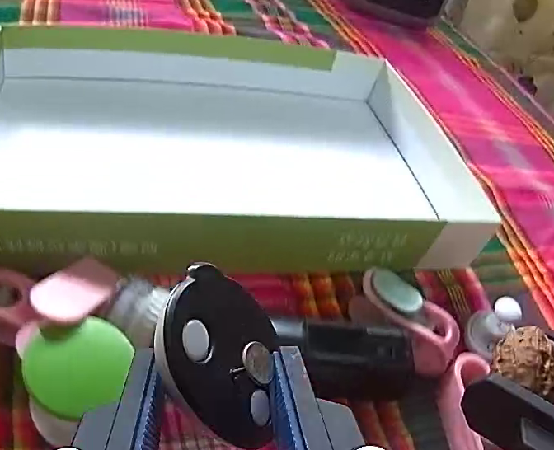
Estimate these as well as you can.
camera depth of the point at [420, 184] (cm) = 28.7
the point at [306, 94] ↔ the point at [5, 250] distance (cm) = 21.8
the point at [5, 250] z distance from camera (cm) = 16.2
